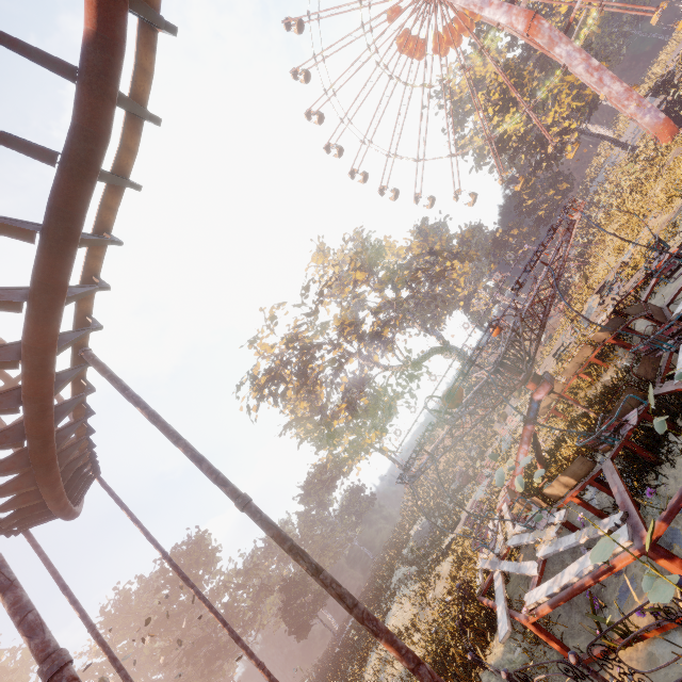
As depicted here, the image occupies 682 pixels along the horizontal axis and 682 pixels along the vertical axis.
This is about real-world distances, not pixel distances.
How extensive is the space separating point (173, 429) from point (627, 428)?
24.1ft

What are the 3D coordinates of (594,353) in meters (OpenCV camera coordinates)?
(9.19, 0.45, 12.38)

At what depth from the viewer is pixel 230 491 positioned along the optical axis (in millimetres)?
4578

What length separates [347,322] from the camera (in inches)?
1682

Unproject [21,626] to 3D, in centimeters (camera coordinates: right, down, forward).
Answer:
(-280, 250, 299)

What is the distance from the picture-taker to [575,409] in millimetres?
13023

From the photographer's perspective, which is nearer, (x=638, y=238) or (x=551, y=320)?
(x=638, y=238)

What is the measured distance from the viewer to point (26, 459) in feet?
19.8

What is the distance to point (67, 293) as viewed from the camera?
4.71m

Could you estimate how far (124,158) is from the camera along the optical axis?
4.97 m

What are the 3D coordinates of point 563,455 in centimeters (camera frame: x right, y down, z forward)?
(670, 346, 1029)

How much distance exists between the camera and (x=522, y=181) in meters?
38.8

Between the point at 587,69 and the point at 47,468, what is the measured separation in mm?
44115

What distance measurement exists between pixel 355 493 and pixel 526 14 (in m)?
68.2

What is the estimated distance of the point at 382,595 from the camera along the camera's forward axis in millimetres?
27844

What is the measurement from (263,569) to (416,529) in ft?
138

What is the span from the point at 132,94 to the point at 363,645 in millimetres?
26372

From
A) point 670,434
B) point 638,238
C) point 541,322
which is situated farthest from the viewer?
point 638,238

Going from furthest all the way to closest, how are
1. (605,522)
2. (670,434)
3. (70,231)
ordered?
(670,434) → (605,522) → (70,231)

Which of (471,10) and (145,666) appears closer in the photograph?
(471,10)

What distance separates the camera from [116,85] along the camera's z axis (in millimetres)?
3658

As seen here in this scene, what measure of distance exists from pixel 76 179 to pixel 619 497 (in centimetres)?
937
